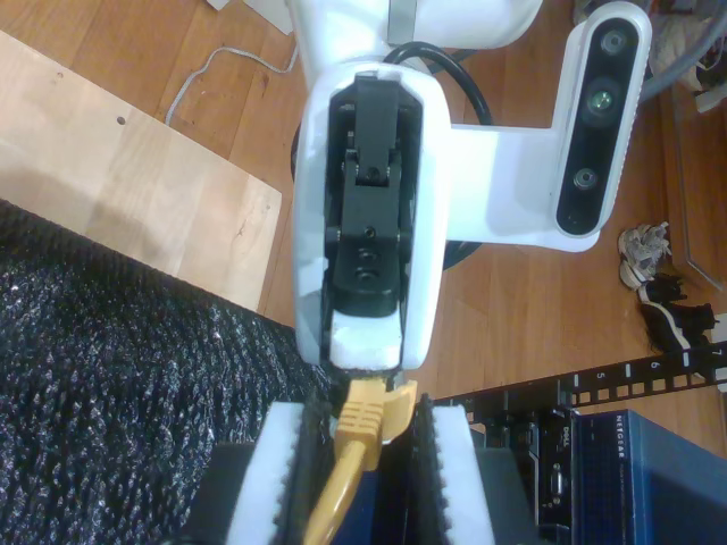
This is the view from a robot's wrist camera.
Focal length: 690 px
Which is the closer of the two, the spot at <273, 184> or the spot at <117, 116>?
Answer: the spot at <117, 116>
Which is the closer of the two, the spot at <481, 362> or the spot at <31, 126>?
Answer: the spot at <31, 126>
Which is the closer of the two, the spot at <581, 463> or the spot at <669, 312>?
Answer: the spot at <581, 463>
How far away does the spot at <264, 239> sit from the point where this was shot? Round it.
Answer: 73 cm
